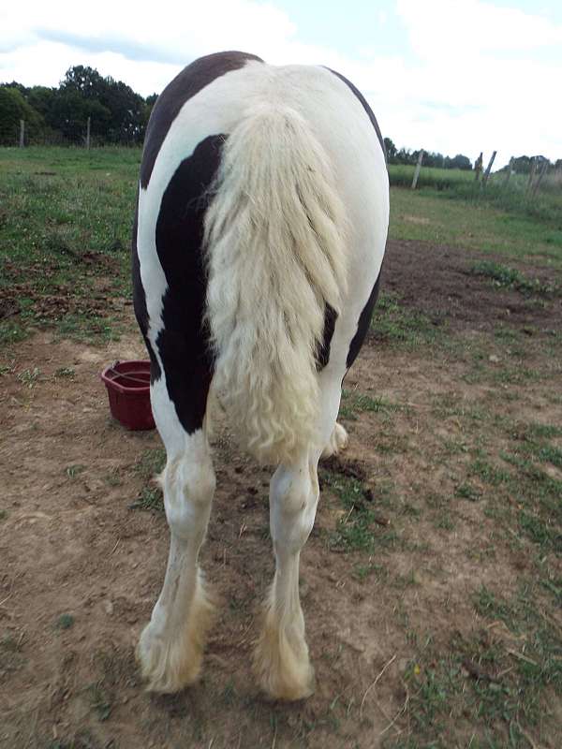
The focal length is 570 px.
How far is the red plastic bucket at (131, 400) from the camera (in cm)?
307.4
